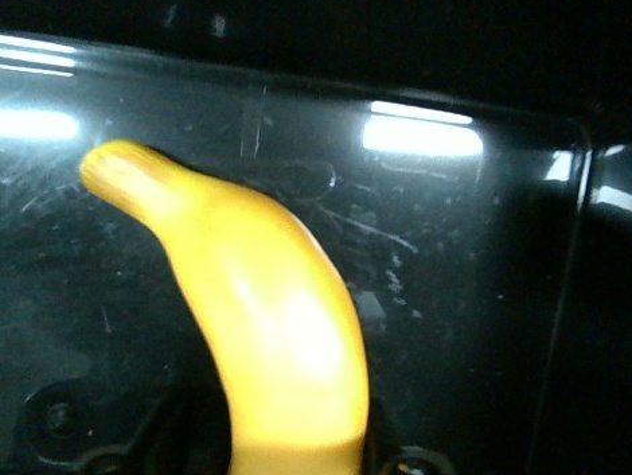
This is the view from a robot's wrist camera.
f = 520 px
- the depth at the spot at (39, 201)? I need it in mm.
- around 145 millimeters
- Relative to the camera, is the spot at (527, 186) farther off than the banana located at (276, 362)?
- yes
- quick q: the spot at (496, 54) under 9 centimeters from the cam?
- no
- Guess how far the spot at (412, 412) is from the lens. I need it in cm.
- around 16 centimeters
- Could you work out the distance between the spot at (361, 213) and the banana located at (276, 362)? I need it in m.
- around 0.06 meters
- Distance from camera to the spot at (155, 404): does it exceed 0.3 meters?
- no
